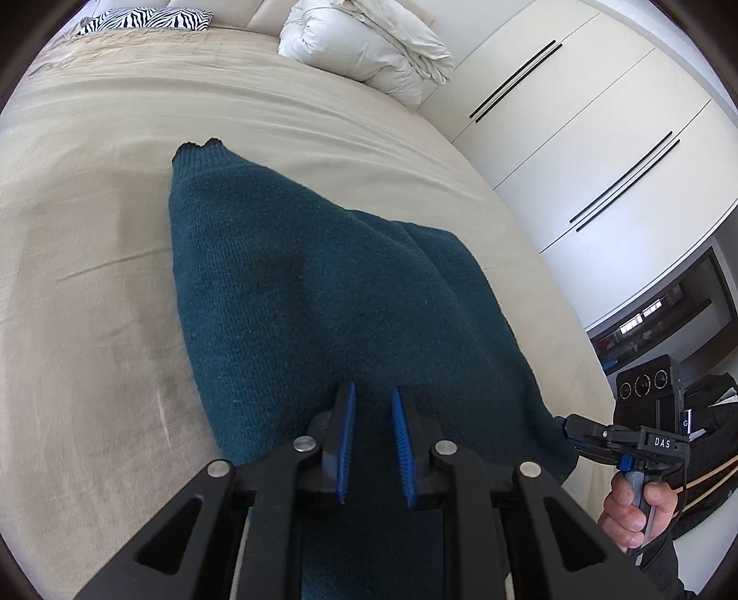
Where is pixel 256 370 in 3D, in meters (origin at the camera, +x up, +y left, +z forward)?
(-0.017, 0.039, 0.090)

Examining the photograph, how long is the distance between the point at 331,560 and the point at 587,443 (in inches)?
6.32

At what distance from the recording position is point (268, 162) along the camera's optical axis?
207 millimetres

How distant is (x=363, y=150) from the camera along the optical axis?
1.112 ft

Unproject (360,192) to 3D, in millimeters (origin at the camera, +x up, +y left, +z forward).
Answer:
(128, 11, 264)

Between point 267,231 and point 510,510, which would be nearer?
point 510,510

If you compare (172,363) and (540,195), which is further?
(540,195)

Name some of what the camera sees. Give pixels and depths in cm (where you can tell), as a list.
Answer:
- dark teal knitted sweater (322, 286): 12.3 cm
- beige bed (92, 230)
- dark bag (711, 415)
- zebra pillow (147, 18)
- white duvet (369, 50)

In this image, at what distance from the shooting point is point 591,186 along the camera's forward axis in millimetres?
1058

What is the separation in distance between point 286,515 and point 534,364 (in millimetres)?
328

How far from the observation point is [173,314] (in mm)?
108

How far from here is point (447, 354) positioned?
0.137 meters

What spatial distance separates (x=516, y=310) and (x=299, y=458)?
35.1cm

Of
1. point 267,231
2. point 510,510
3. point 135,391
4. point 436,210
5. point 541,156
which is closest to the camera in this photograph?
point 510,510

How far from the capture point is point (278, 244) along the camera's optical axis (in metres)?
0.120

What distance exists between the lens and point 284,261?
11.7 cm

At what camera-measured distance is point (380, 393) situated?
11.3 cm

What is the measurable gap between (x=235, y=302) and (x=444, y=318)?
0.103m
